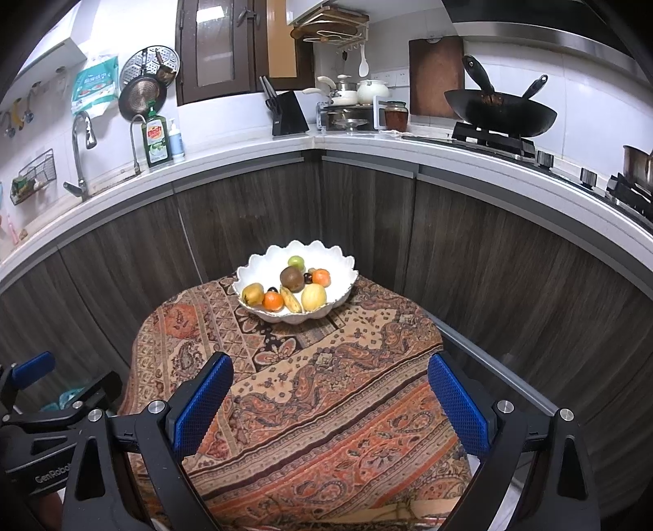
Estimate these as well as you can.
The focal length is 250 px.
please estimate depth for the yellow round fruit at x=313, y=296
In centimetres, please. 52
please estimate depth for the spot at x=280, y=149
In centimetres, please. 64
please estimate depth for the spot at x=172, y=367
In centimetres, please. 42
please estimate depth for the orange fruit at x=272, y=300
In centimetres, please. 53
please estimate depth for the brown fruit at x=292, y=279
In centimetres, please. 58
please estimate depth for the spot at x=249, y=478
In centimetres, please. 26
